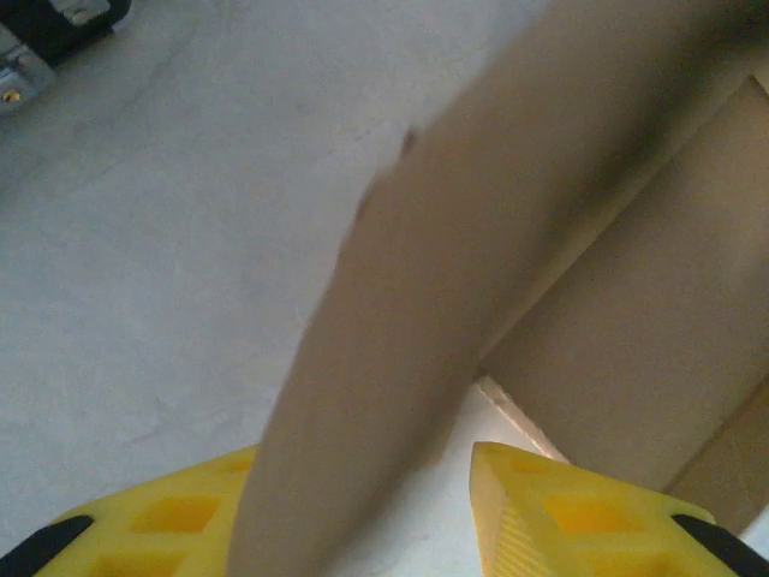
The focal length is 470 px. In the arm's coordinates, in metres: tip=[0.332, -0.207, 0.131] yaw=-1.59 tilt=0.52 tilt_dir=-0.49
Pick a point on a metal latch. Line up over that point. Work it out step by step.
Metal latch: pixel (25, 72)
Spot straight below the gripper: (315, 375)
Offset right in the image ≈ -0.094 m
Offset up in the image ≈ 0.105 m
Image right, in the arm's axes = (cos(yaw), sin(yaw)) = (cos(-1.59), sin(-1.59)) = (-0.019, -1.000)
Image up, in the arm's axes = (-sin(yaw), cos(yaw)) = (1.000, -0.019)
Move = offset right × image right + offset up × image up = -0.094 × (-0.019, -1.000) + 0.105 × (1.000, -0.019) = (0.107, 0.092) m
Goal = tip + move = (0.332, -0.207) + (0.107, 0.092) = (0.439, -0.115) m
Length of the move = √(0.107² + 0.092²) = 0.141 m
Lined up before moving (within 0.02 m)? 0.141 ≥ 0.02, so no
